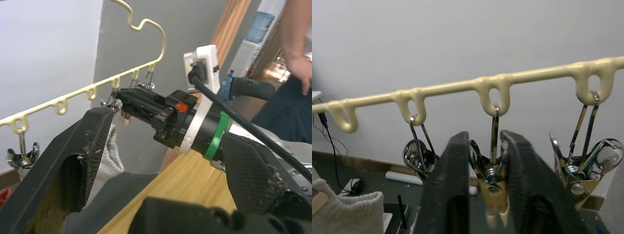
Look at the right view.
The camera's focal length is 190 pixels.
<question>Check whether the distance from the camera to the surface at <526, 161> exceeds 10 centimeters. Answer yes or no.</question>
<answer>No.</answer>
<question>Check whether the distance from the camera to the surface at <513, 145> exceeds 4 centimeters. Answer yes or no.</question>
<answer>Yes.</answer>
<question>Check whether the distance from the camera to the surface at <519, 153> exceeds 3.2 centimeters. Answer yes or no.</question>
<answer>Yes.</answer>
